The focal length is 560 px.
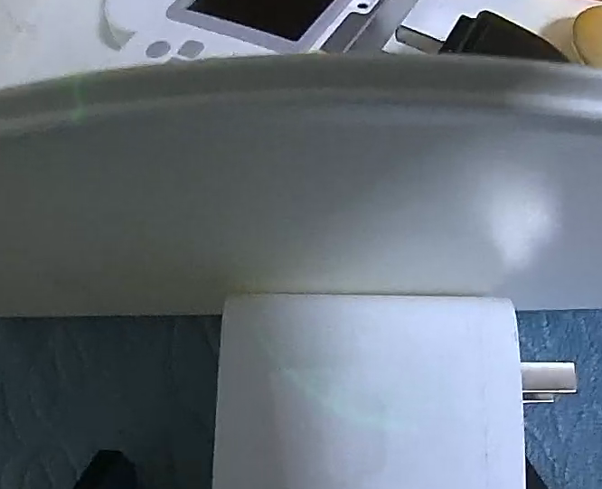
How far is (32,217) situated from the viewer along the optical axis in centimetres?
7.4

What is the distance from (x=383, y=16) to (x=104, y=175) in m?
0.11

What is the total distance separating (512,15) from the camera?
0.568 feet

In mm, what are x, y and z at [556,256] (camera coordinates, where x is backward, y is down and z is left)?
(-88, 1, -43)

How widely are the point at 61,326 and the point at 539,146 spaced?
0.386 ft

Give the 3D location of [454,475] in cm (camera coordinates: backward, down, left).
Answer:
(-8.7, 3.9, -2.6)

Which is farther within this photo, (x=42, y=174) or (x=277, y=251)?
(x=277, y=251)

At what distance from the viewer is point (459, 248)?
0.280ft

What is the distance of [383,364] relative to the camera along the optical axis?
9.6cm

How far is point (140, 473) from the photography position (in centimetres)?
11.4

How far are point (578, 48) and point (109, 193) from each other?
148 millimetres

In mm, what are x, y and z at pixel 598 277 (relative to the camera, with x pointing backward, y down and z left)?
(-99, 5, -59)

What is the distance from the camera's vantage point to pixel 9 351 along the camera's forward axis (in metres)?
0.13

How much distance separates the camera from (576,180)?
64 millimetres

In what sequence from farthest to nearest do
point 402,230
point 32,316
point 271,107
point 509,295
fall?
point 32,316 > point 509,295 > point 402,230 > point 271,107

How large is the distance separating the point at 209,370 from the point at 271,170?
7.3 cm

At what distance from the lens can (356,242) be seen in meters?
0.08

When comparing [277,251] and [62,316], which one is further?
[62,316]

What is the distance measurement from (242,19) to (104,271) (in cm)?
8.0

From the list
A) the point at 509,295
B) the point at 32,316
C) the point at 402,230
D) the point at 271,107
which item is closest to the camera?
the point at 271,107

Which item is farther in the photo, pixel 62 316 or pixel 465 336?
pixel 62 316

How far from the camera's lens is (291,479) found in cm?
8.8
